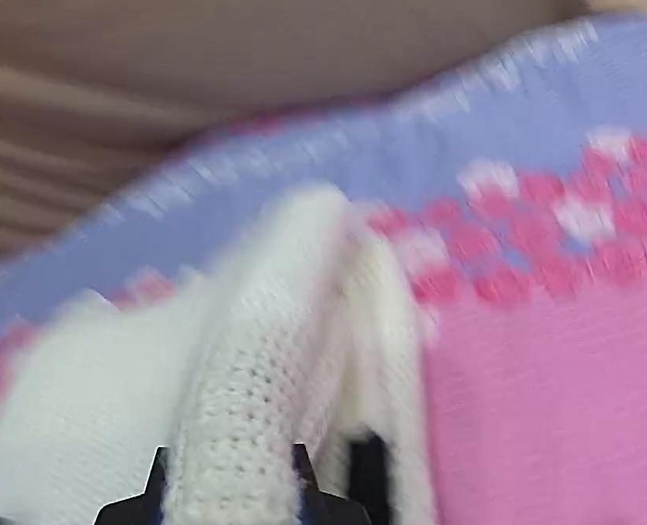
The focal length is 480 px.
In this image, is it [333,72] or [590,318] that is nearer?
[590,318]

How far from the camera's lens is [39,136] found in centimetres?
57.9

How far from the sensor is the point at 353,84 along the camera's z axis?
513mm

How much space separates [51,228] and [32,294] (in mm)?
259

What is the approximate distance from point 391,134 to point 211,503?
0.37 meters

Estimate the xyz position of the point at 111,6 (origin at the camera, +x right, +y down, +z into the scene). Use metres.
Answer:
(-0.204, -0.283, 0.426)

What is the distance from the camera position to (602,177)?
28.0cm

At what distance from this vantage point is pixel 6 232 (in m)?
0.69

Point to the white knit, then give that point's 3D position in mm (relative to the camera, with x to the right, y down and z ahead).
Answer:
[228, 444], at (-20, 39, 97)

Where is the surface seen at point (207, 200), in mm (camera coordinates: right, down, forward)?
(-111, -63, 461)

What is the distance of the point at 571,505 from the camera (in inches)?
5.77

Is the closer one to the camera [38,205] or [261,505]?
[261,505]

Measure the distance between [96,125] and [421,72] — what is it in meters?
0.40

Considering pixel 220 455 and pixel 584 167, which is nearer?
pixel 220 455

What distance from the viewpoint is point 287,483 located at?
0.09m

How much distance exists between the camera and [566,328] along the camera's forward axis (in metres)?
0.21

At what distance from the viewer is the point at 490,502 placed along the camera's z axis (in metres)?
0.16

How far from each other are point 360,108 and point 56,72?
0.36m
